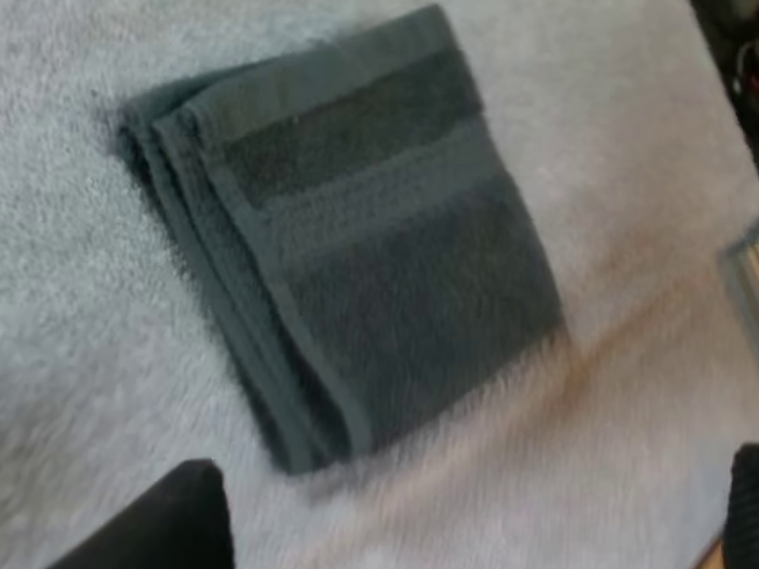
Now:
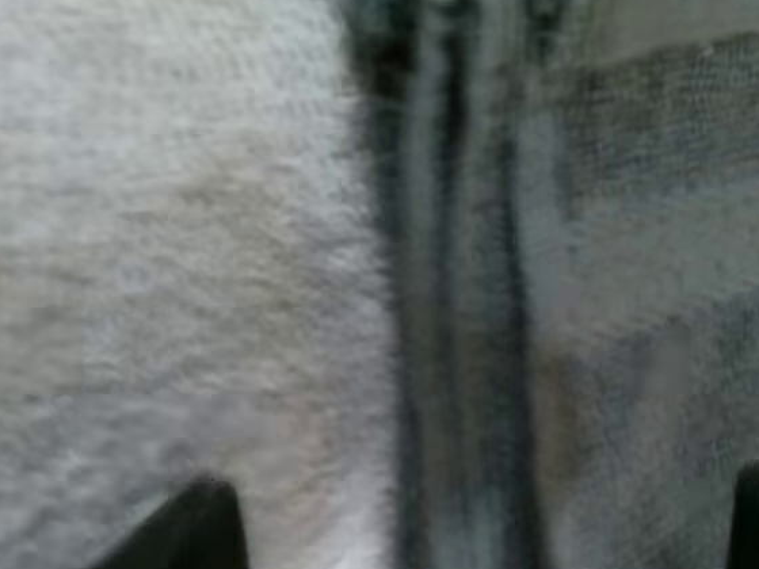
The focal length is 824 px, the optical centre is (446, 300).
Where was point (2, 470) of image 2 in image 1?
[19, 339]
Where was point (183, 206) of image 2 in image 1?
[63, 241]
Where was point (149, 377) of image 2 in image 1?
[67, 304]
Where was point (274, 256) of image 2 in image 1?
[107, 255]
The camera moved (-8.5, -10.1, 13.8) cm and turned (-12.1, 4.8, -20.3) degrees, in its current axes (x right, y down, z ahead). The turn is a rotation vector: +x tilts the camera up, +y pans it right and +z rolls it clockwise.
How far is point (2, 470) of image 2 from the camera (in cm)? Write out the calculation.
Match in image 1: (19, 339)
Lens distortion: small
Without the rotation = (19, 339) rotated by (12.1, -4.8, 20.3) degrees = (-41, -13)
Disparity in y = -13 − 470 = -483 px
Pixels from centre = -13 − 300 = -313 px
Depth = (focal length × move down − pixels from centre × move ahead) / disparity = (824 × (-10.1) − (-313) × 13.8) / (-483) = (-8322.4 − (-4319.4)) / (-483) = -4003 / (-483) = 8.3 cm
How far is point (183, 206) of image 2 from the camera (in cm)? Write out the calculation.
Match in image 1: (63, 241)
Lens distortion: small
Without the rotation = (63, 241) rotated by (12.1, -4.8, 20.3) degrees = (33, -101)
Disparity in y = -101 − 206 = -307 px
Pixels from centre = -101 − 300 = -401 px
Depth = (focal length × move down − pixels from centre × move ahead) / disparity = (824 × (-10.1) − (-401) × 13.8) / (-307) = (-8322.4 − (-5533.8)) / (-307) = -2788.6 / (-307) = 9.1 cm
